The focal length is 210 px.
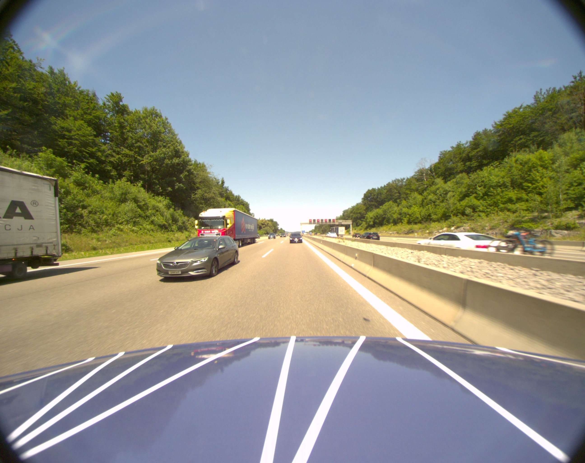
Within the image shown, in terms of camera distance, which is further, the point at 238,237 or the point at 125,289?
the point at 238,237

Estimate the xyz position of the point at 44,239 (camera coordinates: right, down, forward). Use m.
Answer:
(-9.92, 0.23, 8.18)

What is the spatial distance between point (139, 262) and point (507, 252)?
711 inches

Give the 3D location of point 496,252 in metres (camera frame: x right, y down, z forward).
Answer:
(7.10, 0.65, 7.20)

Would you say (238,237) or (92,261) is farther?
(238,237)

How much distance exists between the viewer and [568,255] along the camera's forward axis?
5428mm

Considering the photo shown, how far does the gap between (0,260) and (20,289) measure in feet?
3.98

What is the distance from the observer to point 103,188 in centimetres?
2965

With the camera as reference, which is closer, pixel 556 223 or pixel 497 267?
pixel 497 267

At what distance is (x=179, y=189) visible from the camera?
46.9 meters

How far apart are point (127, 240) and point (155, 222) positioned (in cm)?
874

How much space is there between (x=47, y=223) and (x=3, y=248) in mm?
1565

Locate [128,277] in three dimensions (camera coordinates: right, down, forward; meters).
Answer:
(-6.77, 1.80, 8.45)

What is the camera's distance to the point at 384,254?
344 inches

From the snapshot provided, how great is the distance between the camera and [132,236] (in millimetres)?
25904

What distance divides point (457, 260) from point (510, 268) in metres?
1.55

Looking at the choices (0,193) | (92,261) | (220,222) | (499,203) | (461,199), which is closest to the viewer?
(0,193)

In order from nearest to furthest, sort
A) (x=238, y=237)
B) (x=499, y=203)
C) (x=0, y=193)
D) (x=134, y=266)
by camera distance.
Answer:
(x=0, y=193) < (x=134, y=266) < (x=238, y=237) < (x=499, y=203)

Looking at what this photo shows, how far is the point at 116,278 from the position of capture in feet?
27.3

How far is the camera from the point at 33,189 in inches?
310

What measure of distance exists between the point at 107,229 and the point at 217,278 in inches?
962

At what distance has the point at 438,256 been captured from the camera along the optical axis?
707 centimetres

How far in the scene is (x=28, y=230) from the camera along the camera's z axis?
7675mm
